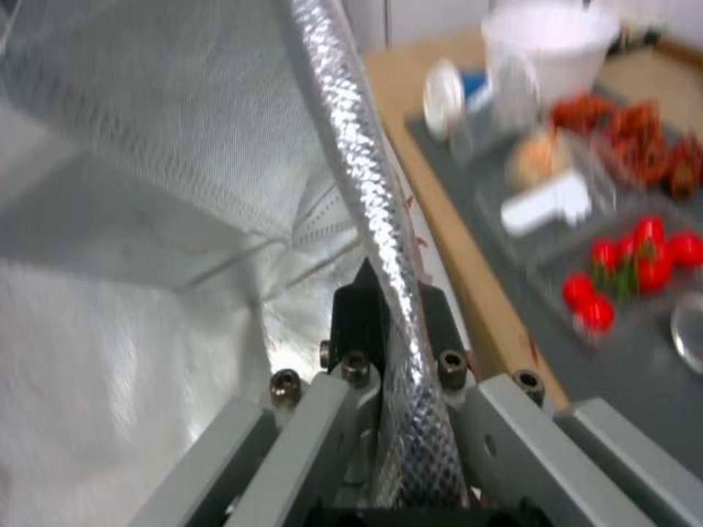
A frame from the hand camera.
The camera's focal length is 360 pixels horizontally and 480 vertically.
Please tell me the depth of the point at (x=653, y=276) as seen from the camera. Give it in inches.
Roughly 15in from the viewpoint.
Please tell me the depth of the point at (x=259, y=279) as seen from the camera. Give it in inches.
Roughly 11in from the viewpoint.
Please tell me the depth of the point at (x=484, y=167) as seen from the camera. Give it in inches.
Roughly 22in from the viewpoint.
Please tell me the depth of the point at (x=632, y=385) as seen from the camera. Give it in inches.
Roughly 13in from the viewpoint.
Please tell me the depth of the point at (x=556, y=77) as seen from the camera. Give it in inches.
Roughly 22in from the viewpoint.
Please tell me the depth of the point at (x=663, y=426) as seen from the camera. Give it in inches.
Roughly 12in from the viewpoint.
